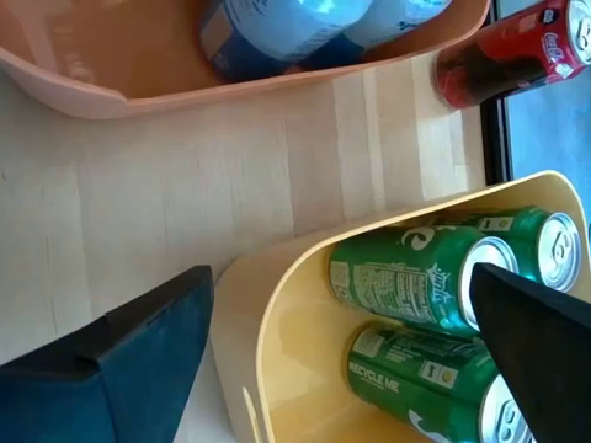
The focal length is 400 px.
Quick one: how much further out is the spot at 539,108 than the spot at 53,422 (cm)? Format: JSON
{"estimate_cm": 195.1}
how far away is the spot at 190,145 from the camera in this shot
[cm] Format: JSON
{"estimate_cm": 26.5}
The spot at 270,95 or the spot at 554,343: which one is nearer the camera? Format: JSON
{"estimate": "spot at 554,343"}
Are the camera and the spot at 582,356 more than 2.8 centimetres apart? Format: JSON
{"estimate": true}
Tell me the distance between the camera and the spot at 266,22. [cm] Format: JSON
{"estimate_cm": 21.0}
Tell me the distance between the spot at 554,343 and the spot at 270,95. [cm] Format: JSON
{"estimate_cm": 25.7}
